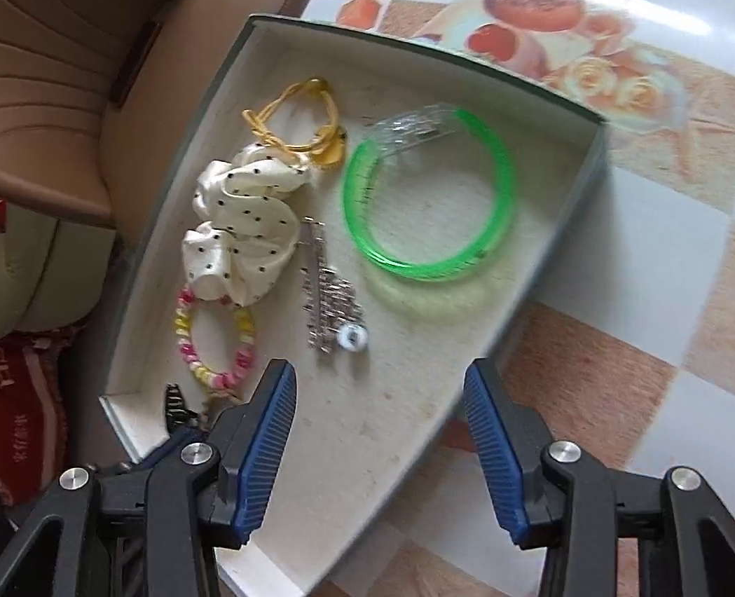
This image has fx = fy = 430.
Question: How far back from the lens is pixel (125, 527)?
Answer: 6.9 cm.

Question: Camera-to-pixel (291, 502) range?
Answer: 22.2 cm.

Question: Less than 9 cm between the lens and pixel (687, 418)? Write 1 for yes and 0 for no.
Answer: 0

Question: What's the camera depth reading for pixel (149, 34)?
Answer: 57.2 cm.

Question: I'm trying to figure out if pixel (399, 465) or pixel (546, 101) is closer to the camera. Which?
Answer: Pixel (546, 101).

